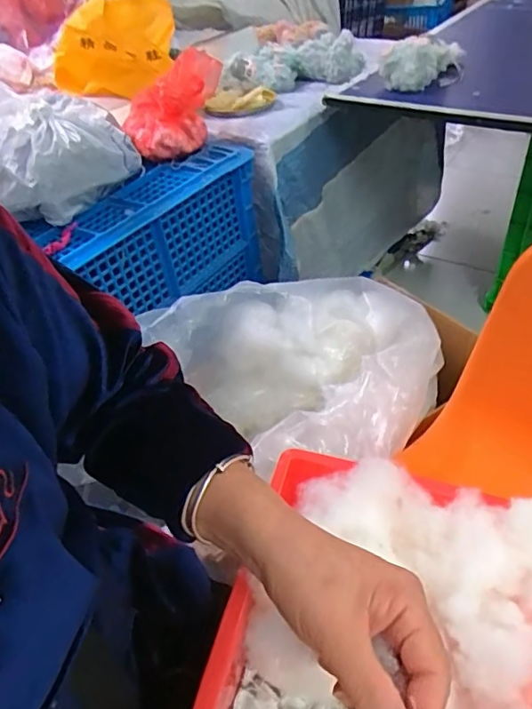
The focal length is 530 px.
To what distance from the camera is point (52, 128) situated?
2.186 feet

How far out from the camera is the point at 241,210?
34.76 inches

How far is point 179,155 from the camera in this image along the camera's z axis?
829 millimetres

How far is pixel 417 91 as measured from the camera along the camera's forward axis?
86.3 cm

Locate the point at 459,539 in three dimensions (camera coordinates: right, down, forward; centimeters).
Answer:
(15.0, 14.3, 41.2)

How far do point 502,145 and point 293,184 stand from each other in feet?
3.969

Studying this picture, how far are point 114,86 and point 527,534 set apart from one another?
0.947 meters

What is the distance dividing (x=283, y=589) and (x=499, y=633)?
0.182 metres

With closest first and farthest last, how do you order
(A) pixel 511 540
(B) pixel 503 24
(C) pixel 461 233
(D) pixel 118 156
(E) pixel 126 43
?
(A) pixel 511 540 → (D) pixel 118 156 → (E) pixel 126 43 → (B) pixel 503 24 → (C) pixel 461 233

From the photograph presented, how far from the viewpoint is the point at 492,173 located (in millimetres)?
1886

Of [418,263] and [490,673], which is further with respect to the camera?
[418,263]

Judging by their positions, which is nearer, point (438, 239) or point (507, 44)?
point (507, 44)

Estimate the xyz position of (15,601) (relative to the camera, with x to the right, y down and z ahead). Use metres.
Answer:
(-0.126, 0.125, 0.269)

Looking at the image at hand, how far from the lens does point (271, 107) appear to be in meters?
0.969

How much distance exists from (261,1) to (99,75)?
866 mm

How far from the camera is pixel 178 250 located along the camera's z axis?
791 mm

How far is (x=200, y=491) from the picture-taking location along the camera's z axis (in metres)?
0.362

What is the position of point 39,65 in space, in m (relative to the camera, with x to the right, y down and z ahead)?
(-0.446, -0.571, 1.049)

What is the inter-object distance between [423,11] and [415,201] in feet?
3.933

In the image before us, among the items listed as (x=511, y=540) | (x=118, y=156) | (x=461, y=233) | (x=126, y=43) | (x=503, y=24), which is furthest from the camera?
(x=461, y=233)

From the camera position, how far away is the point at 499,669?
363 millimetres

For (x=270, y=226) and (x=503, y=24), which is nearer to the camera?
(x=270, y=226)

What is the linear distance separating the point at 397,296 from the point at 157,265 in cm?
35.6
